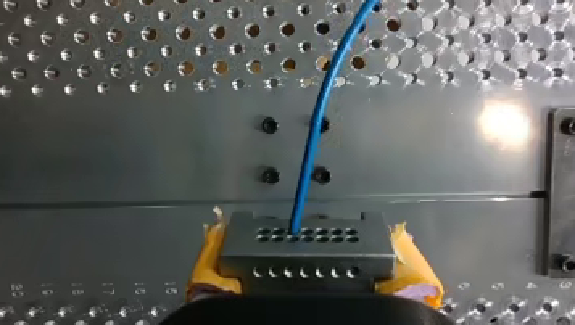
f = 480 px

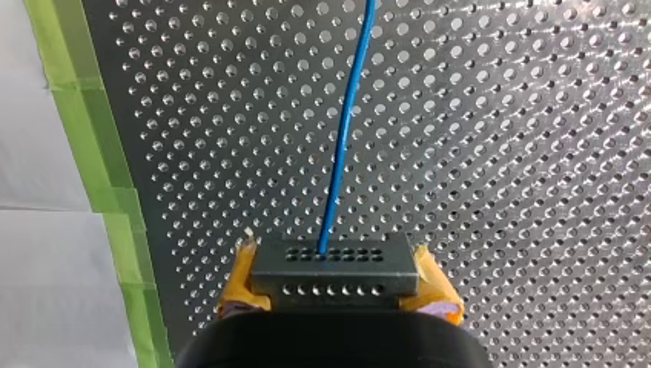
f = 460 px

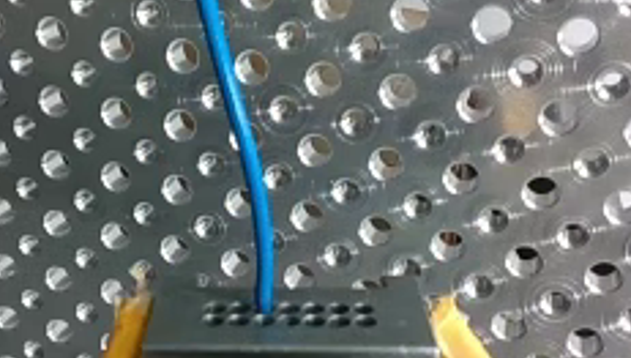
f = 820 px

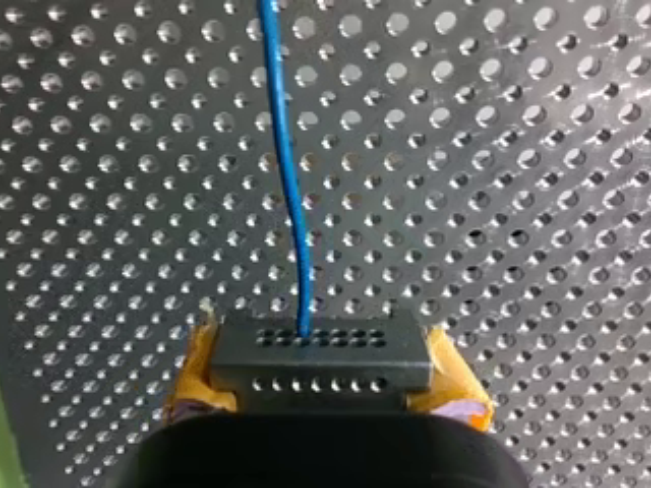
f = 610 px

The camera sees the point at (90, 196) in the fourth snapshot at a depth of 31.1 cm.
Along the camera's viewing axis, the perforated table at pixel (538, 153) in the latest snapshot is 28.3 cm out.
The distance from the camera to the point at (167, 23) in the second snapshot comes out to 37.2 cm.
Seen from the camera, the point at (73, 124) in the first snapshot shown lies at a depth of 29.6 cm.
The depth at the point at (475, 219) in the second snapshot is 41.2 cm.
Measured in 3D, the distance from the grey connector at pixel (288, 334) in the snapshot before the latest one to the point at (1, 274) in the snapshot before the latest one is 18.7 cm.
